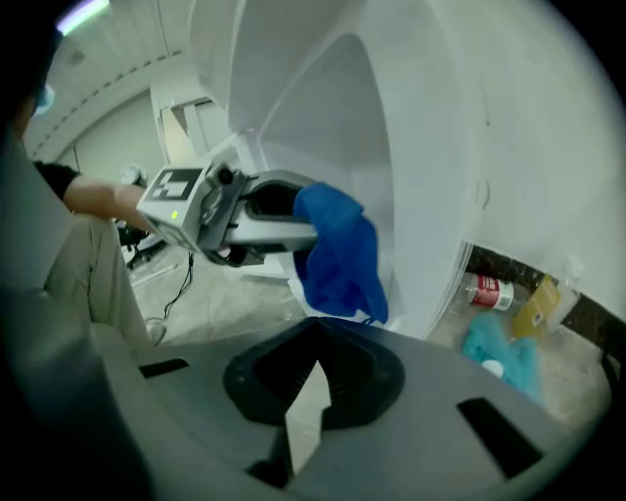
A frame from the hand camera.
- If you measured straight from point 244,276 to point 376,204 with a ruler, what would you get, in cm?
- 50.1cm
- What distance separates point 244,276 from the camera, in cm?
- 52.4cm
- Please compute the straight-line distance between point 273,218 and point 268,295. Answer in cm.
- 34.0cm
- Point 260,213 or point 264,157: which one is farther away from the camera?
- point 264,157
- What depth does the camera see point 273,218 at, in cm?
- 13.4cm
